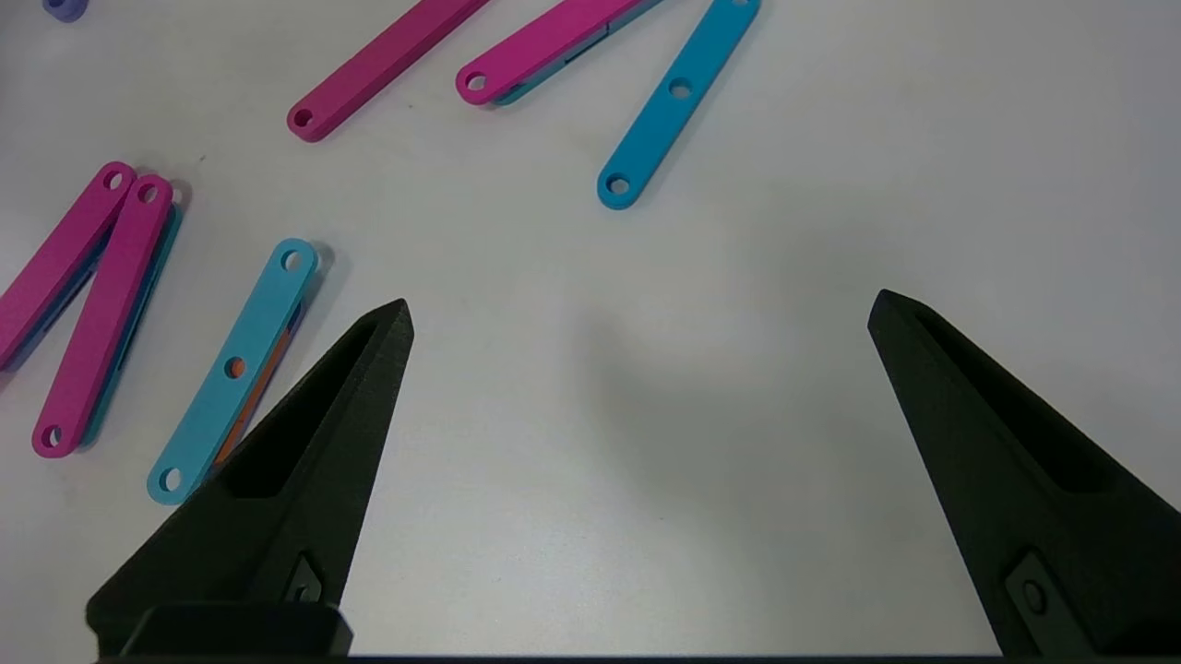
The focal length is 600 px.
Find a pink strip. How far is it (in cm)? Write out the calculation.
Position in the image: (125, 264)
Opposite edges: (49, 458), (159, 177)
Span in the image = √((159 − 49)² + (458 − 177)²) = 302 px
Actual span ≈ 12.9 cm
Depth = focal length × actual span ÷ span in the image = 600 × 12.9 ÷ 302 = 25.6 cm
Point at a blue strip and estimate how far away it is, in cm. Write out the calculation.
Position in the image: (272, 307)
Opposite edges: (163, 503), (308, 243)
Span in the image = √((308 − 163)² + (503 − 243)²) = 298 px
Actual span ≈ 11.7 cm
Depth = focal length × actual span ÷ span in the image = 600 × 11.7 ÷ 298 = 23.6 cm
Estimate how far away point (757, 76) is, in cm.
25.8
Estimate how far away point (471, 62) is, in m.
0.261
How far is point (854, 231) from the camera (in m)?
0.238
